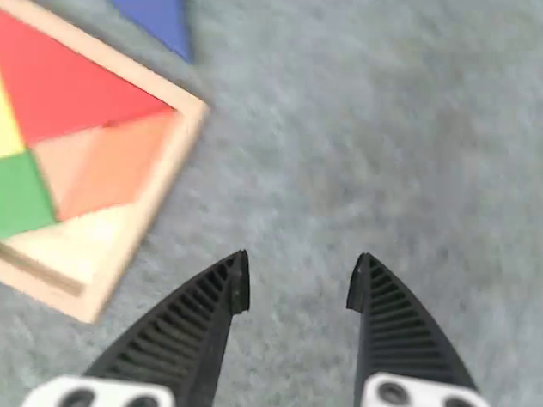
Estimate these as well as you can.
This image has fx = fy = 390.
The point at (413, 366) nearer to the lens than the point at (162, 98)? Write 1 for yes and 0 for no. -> 1
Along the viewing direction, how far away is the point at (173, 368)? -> From where the picture was taken, the point at (173, 368) is about 0.080 meters away.
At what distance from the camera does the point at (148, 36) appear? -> The point at (148, 36) lies at roughly 0.186 meters from the camera.
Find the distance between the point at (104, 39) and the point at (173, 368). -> The distance from the point at (104, 39) to the point at (173, 368) is 0.164 meters.
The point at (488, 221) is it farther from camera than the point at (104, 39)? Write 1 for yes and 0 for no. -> 1
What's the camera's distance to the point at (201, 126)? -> The point at (201, 126) has a depth from the camera of 0.194 meters.
